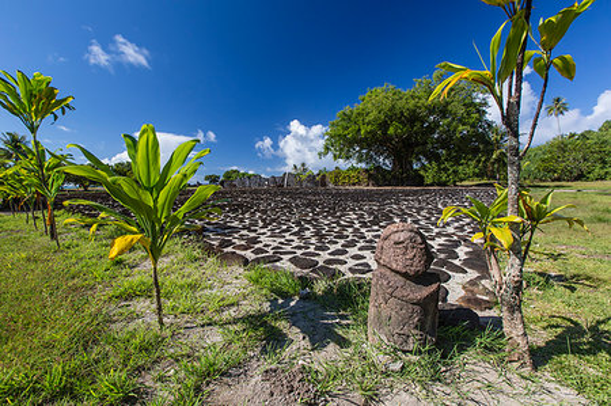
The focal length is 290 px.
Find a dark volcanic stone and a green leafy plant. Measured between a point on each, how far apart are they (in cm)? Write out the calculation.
Dark volcanic stone: at (458, 317), depth ≈ 188.4 cm
Green leafy plant: at (147, 197), depth ≈ 168.2 cm
Difference in the image plane ≈ 207.1 cm
Depth difference = 188.4 − 168.2 = 20.2 cm
Distance = √(difference in the image plane² + depth difference²) = √(207.1² + 20.2²) = 208.1 cm
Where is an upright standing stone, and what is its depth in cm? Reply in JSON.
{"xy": [403, 289], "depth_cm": 155.5}
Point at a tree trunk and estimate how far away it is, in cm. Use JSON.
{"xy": [515, 250], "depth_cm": 150.4}
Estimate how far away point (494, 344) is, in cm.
167.8
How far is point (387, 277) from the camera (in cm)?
161.5
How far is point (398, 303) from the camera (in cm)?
157.3
